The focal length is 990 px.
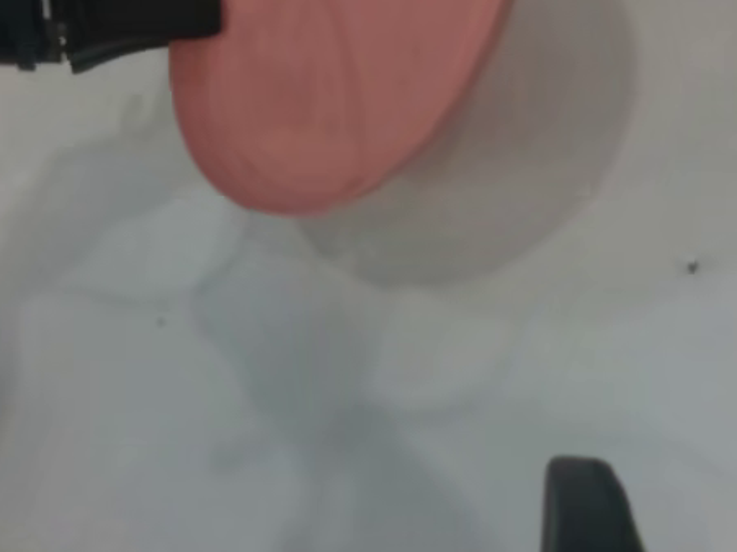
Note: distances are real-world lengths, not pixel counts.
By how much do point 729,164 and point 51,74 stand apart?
463mm

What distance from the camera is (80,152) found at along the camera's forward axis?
0.632 metres

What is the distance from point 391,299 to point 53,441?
0.216 m

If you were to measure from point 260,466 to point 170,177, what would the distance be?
0.195 m

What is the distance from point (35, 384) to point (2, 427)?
0.101ft

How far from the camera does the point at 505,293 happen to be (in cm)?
43.7

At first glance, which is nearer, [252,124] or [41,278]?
[252,124]

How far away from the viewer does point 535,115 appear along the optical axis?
1.525ft

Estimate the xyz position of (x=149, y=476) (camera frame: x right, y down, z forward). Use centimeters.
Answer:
(-11.0, 10.1, 50.3)

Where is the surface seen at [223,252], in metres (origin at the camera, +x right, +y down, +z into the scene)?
(-0.078, -0.013, 0.536)

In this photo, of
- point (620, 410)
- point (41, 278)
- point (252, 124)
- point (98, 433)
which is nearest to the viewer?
point (620, 410)

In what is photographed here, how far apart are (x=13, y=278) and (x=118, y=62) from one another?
153 mm

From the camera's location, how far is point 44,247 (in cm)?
61.5

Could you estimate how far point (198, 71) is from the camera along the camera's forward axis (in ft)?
1.558

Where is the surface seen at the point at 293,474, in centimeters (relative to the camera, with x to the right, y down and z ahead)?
(-3.5, 9.2, 45.9)

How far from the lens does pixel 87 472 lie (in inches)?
20.72

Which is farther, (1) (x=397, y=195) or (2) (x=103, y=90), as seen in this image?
(2) (x=103, y=90)

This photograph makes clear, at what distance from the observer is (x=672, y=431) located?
378 mm

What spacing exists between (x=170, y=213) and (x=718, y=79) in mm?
302

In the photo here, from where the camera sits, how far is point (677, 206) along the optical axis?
0.412 metres

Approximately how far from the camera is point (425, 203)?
0.478 metres

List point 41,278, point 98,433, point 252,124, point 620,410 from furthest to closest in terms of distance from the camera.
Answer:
1. point 41,278
2. point 98,433
3. point 252,124
4. point 620,410

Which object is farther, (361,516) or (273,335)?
(273,335)
